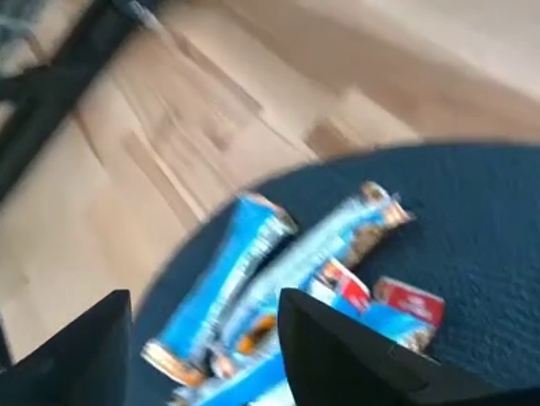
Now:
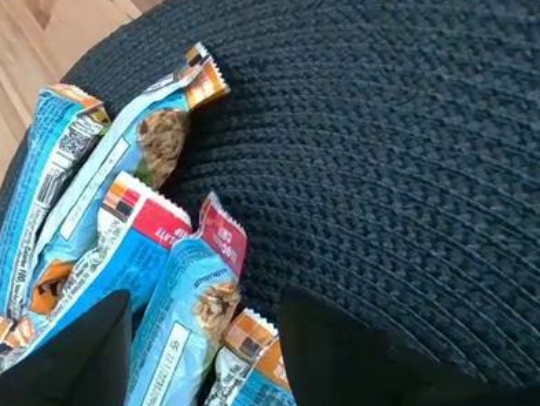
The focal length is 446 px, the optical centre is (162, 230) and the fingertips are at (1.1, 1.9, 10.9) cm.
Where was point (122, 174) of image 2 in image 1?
[333, 259]
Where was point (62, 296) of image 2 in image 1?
[268, 341]
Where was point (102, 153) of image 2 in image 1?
[314, 243]
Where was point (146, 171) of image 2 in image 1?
[346, 260]
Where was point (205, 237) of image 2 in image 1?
[392, 304]
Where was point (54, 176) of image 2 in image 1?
[254, 256]
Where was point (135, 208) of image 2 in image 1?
[340, 282]
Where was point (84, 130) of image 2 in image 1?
[277, 227]
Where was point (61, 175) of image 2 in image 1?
[259, 256]
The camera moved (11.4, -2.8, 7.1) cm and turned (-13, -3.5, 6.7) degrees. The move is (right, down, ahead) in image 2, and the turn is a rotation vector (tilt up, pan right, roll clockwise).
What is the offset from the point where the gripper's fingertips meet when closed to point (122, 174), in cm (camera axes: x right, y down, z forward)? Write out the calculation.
Same point in image 1: (333, 259)
Lens distortion: small
With the camera's turn undone = (333, 259) rotated by (13, 3.5, -6.7) degrees = (364, 134)
Parallax in x = 364 − 122 = 242 px
Pixels from centre = 364 − 162 = 202 px
Depth = (focal length × move right − pixels from centre × move ahead) ÷ parallax = (446 × 11.4 − 202 × 7.1) ÷ 242 = (5084.4 − 1434.2) ÷ 242 = 3650.2 ÷ 242 = 15.1 cm
Right of the camera = (x − centre x) × depth ÷ focal length = (122 − 162) × 15.1 ÷ 446 = -1.4 cm
Down from the camera = (y − centre y) × depth ÷ focal length = (174 − 230) × 15.1 ÷ 446 = -1.9 cm
Offset = (right, down, depth) − fingertips = (-1.4, -1.9, 15.1) − (1.1, 1.9, 10.9) = (-2.5, -3.8, 4.2) cm
If I closed now, would that point be between the fingertips? no
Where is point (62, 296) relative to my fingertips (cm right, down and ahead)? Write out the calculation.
Same point in image 1: (268, 341)
Lens distortion: small
With the camera's turn undone = (268, 341) rotated by (13, 3.5, -6.7) degrees = (300, 224)
Parallax in x = 300 − 62 = 238 px
Pixels from centre = 300 − 162 = 138 px
Depth = (focal length × move right − pixels from centre × move ahead) ÷ parallax = (446 × 11.4 − 138 × 7.1) ÷ 238 = (5084.4 − 979.8) ÷ 238 = 4104.6 ÷ 238 = 17.2 cm
Right of the camera = (x − centre x) × depth ÷ focal length = (62 − 162) × 17.2 ÷ 446 = -3.9 cm
Down from the camera = (y − centre y) × depth ÷ focal length = (296 − 230) × 17.2 ÷ 446 = 2.5 cm
Offset = (right, down, depth) − fingertips = (-3.9, 2.5, 17.2) − (1.1, 1.9, 10.9) = (-5.0, 0.6, 6.3) cm
If I closed now, would that point be between the fingertips? no
